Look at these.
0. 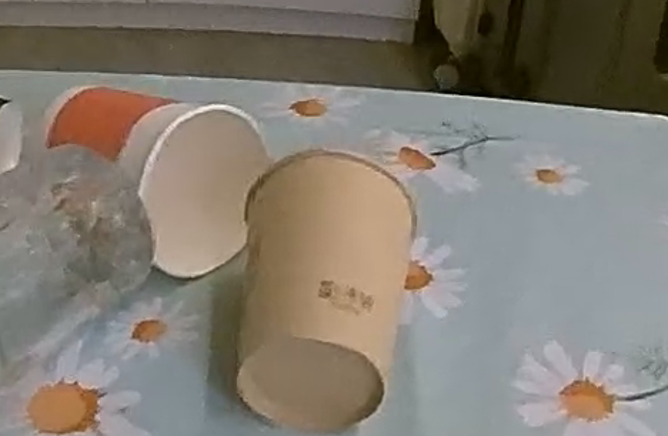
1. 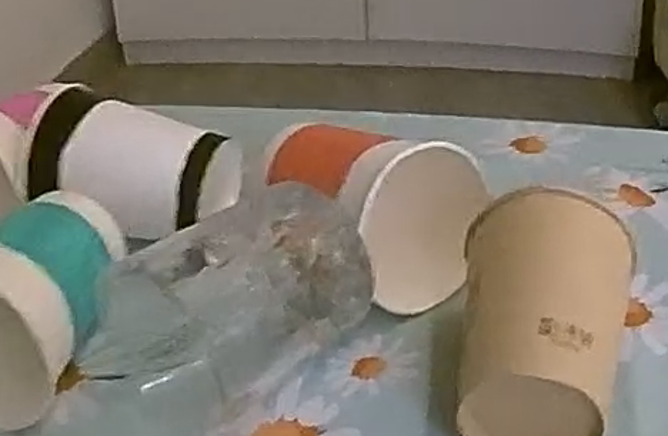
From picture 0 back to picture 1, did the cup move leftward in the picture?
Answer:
no
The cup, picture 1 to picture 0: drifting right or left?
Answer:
left
